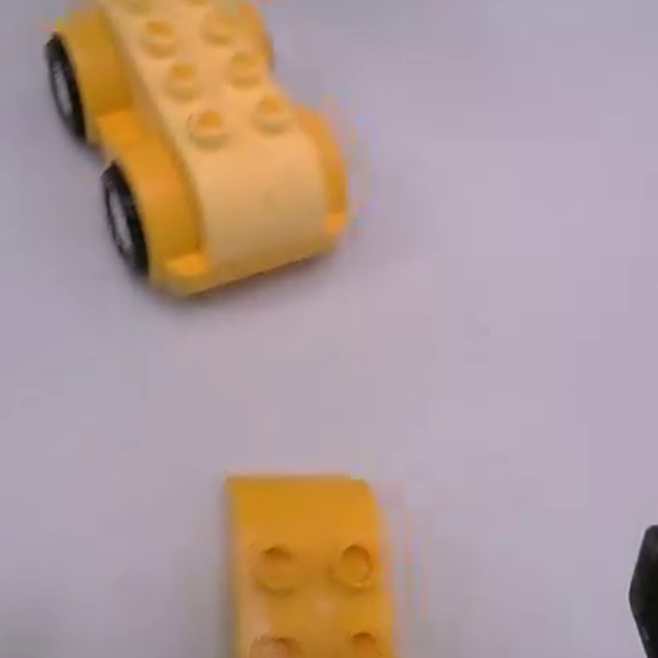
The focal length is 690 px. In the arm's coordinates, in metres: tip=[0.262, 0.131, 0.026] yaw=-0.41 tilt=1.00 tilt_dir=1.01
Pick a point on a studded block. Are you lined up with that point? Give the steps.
Studded block: at (315, 608)
Going straight down, the gripper lands at: (253, 611)
Gap right in the picture ≈ 0.013 m
Gap up in the picture ≈ 0.001 m
Picture right, in the arm's axes = (cos(yaw), sin(yaw)) = (cos(-0.41), sin(-0.41)) = (0.917, -0.399)
Picture up, in the arm's axes = (-sin(yaw), cos(yaw)) = (0.399, 0.917)
Move = gap right * picture right + gap up * picture up = 0.013 * (0.917, -0.399) + 0.001 * (0.399, 0.917) = (0.012, -0.004) m
Goal = tip + move = (0.262, 0.131) + (0.012, -0.004) = (0.274, 0.127) m
Length of the move = sqrt(0.012^2 + (-0.004)^2) = 0.013 m
Lined up (within 0.02 m)? 0.013 < 0.02, so yes
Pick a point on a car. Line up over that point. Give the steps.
Car: at (198, 128)
Going straight down, the gripper lands at: (253, 611)
Gap right in the picture ≈ -0.018 m
Gap up in the picture ≈ 0.100 m
Picture right, in the arm's axes = (cos(yaw), sin(yaw)) = (cos(-0.41), sin(-0.41)) = (0.917, -0.399)
Picture up, in the arm's axes = (-sin(yaw), cos(yaw)) = (0.399, 0.917)
Move = gap right * picture right + gap up * picture up = -0.018 * (0.917, -0.399) + 0.100 * (0.399, 0.917) = (0.023, 0.099) m
Goal = tip + move = (0.262, 0.131) + (0.023, 0.099) = (0.285, 0.230) m
Length of the move = sqrt(0.023^2 + 0.099^2) = 0.102 m
Lined up before the move (within 0.02 m)? 0.102 >= 0.02, so no
